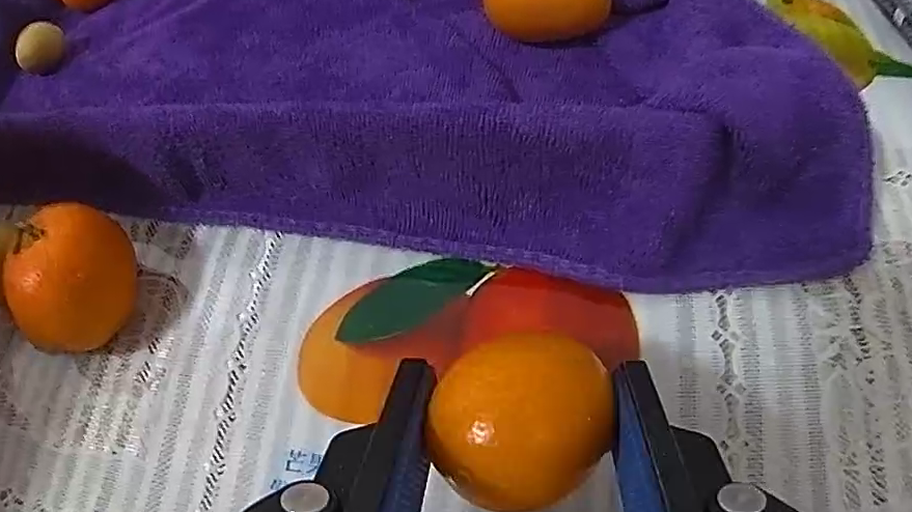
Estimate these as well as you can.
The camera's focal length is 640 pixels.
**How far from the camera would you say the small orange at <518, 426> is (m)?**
0.096 meters

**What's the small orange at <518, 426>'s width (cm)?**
2.9 centimeters

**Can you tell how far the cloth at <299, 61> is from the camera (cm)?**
21.3 centimeters

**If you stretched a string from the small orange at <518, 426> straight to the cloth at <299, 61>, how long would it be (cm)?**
16.6 centimeters

